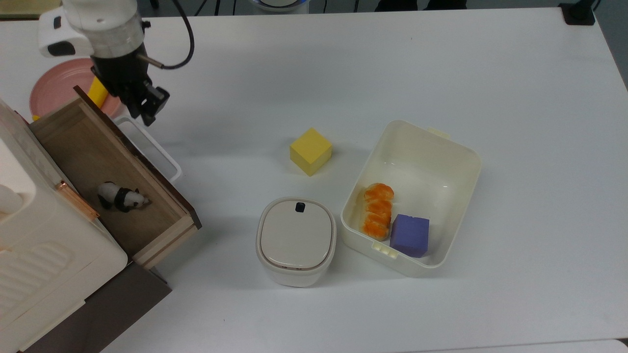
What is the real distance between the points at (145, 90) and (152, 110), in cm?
4.0
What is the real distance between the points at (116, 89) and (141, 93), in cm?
4.9
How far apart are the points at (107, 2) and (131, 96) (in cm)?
18.4
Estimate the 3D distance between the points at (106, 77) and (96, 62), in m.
0.027
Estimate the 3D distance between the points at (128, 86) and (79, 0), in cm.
17.0
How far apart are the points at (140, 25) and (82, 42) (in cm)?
7.5
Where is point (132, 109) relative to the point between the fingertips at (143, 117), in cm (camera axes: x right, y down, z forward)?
-1.2, -1.1, -1.9
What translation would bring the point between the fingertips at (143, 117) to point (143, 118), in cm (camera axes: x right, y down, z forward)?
1.0, 0.6, -2.5
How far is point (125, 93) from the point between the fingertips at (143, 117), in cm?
6.4
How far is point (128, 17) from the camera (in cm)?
54.8
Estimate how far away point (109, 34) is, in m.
0.541
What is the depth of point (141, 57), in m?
0.613
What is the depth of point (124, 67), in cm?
60.1
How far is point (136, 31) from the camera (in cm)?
56.9
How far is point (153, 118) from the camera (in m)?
0.738
